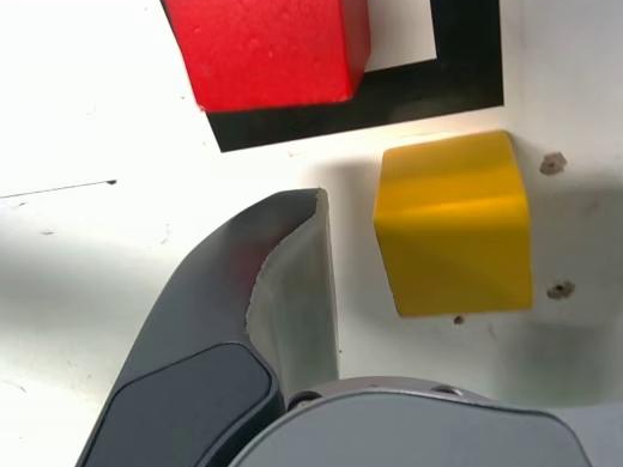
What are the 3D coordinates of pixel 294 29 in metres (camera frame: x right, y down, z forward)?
(-0.004, -0.044, 0.101)

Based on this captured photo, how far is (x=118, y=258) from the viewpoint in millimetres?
217

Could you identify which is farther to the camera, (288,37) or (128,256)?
(128,256)

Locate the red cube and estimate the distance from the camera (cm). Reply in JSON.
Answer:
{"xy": [267, 22], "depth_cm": 10.1}

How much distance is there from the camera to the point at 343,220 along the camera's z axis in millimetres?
178

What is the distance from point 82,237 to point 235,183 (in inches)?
3.37

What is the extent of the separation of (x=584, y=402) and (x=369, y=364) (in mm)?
99

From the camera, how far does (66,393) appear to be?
0.304 metres

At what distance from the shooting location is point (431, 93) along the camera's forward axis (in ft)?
0.469

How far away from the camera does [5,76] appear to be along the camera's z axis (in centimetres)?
17.2

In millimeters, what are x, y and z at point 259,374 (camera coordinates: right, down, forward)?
(-8, 21, 70)

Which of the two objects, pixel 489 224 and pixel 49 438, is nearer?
pixel 489 224

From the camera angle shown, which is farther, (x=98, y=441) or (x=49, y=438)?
(x=49, y=438)

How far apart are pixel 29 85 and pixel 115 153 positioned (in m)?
0.037

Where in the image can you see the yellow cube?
(454, 238)

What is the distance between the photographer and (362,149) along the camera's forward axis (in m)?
0.159

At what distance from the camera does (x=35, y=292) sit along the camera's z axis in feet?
0.807

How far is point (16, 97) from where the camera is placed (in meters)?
0.176

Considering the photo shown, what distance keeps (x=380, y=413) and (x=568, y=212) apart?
129mm
